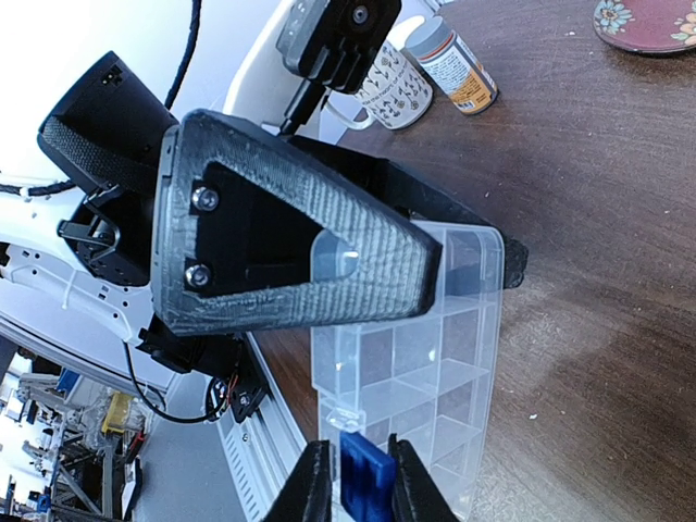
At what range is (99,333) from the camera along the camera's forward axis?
57.5 cm

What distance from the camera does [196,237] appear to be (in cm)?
9.3

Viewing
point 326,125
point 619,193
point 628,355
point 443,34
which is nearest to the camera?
point 628,355

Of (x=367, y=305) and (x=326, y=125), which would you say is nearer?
(x=367, y=305)

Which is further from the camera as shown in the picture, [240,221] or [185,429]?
[185,429]

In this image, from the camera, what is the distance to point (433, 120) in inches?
17.11

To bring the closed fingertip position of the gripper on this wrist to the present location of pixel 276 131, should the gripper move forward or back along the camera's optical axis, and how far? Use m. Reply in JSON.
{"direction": "forward", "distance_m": 0.053}

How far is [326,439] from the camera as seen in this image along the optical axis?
0.096 metres

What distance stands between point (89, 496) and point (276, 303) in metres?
4.150

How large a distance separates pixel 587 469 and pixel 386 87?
17.06 inches

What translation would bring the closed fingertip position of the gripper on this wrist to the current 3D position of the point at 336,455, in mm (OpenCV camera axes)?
(-6, -2, -2)

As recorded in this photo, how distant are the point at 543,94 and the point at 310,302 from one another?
0.357 m

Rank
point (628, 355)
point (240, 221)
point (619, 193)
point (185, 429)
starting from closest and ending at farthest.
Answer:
point (240, 221) → point (628, 355) → point (619, 193) → point (185, 429)

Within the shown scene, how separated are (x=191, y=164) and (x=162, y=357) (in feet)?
1.257

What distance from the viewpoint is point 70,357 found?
1.777 feet

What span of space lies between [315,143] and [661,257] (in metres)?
0.217

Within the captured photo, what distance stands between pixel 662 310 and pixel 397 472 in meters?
0.194

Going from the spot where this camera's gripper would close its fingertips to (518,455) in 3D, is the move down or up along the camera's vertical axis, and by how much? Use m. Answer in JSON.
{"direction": "down", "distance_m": 0.067}

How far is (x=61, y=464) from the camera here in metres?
2.365

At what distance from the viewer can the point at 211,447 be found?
443mm

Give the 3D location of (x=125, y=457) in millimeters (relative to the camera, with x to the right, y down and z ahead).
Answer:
(-565, 493, 702)

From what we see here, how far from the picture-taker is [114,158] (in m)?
0.146

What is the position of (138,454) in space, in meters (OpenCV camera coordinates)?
(-0.484, 0.440, 0.653)

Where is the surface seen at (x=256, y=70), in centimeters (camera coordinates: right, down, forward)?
(-3.9, -7.5, 13.0)

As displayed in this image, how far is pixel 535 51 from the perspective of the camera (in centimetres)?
35.0

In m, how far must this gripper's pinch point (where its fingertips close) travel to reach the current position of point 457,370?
0.040

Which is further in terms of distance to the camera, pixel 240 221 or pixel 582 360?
pixel 582 360
